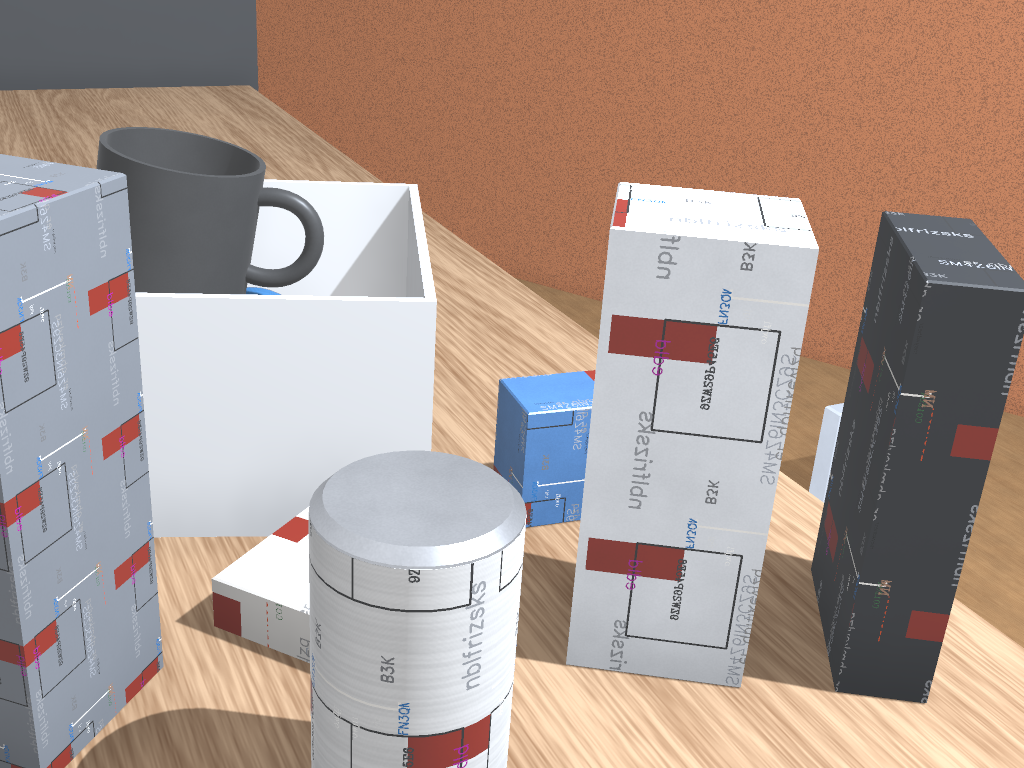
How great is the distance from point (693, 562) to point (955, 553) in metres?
0.098

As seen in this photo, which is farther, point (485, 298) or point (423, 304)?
point (485, 298)

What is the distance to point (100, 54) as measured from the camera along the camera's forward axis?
57.96 inches

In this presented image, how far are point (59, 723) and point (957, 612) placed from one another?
0.382 metres

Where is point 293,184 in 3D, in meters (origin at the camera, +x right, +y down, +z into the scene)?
(-0.128, -0.117, 0.677)

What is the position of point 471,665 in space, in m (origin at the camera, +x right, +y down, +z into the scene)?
(-0.012, 0.084, 0.344)

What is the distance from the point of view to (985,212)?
2697 mm

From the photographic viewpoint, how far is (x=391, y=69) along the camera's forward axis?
3506 millimetres

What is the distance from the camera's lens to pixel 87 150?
1.194m

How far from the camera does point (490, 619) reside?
34.2 cm

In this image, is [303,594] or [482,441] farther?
[482,441]

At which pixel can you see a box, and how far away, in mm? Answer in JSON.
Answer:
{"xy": [687, 427], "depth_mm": 425}

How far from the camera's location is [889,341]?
1.448 ft

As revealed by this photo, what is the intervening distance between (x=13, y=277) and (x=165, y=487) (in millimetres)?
214

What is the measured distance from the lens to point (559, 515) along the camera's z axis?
0.574 metres

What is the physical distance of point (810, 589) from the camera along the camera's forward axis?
0.537 m

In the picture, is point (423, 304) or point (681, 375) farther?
point (423, 304)

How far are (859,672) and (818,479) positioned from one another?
5.941ft
